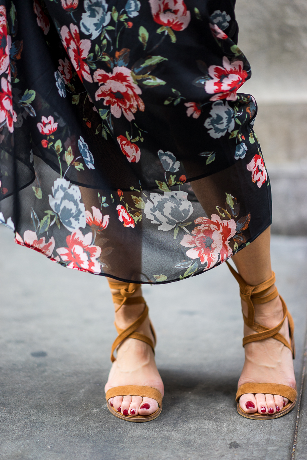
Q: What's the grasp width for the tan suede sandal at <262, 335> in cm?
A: Roughly 7.8 centimetres
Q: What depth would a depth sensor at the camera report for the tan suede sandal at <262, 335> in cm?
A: Roughly 93.5 centimetres
